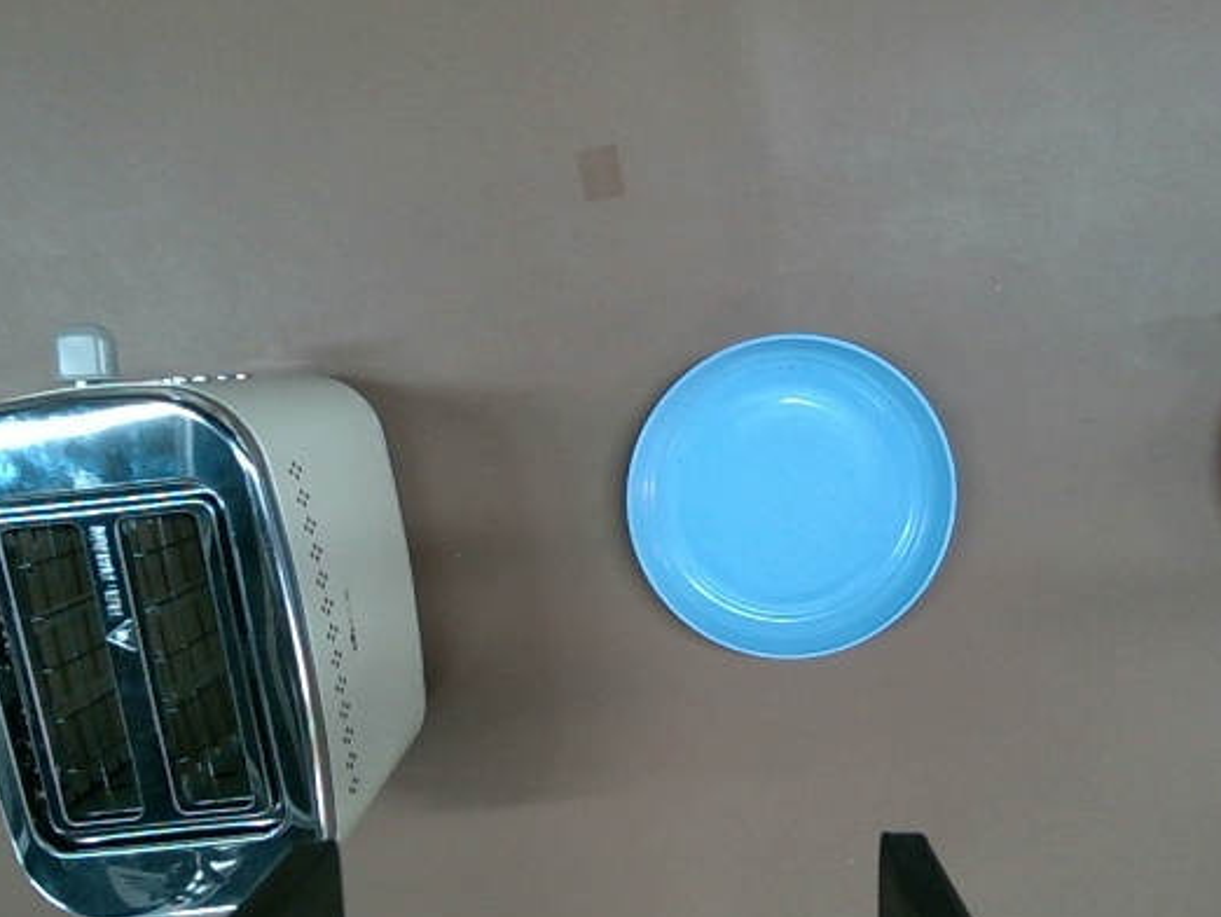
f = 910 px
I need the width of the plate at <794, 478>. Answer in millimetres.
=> 199 millimetres
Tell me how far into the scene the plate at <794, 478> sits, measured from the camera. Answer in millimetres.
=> 561 millimetres
